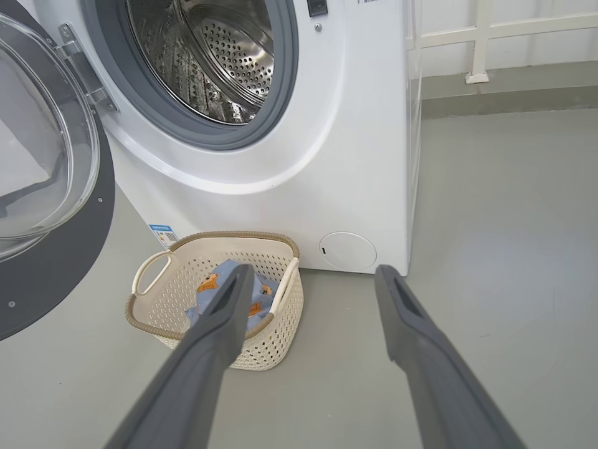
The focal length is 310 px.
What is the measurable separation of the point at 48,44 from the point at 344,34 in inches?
16.30

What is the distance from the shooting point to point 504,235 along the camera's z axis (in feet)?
2.028

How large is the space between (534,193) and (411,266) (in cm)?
35.8

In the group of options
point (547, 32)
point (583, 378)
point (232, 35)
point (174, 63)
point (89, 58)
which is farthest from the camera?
point (547, 32)

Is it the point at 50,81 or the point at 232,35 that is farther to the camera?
the point at 232,35

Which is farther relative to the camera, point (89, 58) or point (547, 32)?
point (547, 32)

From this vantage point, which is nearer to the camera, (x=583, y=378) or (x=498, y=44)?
(x=583, y=378)

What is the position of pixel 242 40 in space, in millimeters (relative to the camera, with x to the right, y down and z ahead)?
(-124, -397, 667)

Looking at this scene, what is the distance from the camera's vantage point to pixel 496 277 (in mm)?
549

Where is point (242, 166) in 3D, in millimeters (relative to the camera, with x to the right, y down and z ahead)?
(-97, -100, 533)

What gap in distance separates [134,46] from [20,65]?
16.3cm

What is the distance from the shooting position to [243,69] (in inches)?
26.04

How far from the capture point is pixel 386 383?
457mm

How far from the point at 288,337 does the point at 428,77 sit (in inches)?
41.73

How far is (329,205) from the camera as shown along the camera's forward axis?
1.666 feet

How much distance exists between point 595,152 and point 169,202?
3.379 ft

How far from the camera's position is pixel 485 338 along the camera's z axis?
0.470 metres

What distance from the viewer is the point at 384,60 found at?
0.337 metres

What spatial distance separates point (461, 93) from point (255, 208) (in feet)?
2.839

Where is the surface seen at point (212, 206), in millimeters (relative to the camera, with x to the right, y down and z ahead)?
(-169, -34, 605)

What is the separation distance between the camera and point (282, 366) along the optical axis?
0.519 meters

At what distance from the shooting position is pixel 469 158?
85.8 centimetres

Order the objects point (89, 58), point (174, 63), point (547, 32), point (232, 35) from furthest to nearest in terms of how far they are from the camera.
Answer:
point (547, 32)
point (232, 35)
point (174, 63)
point (89, 58)
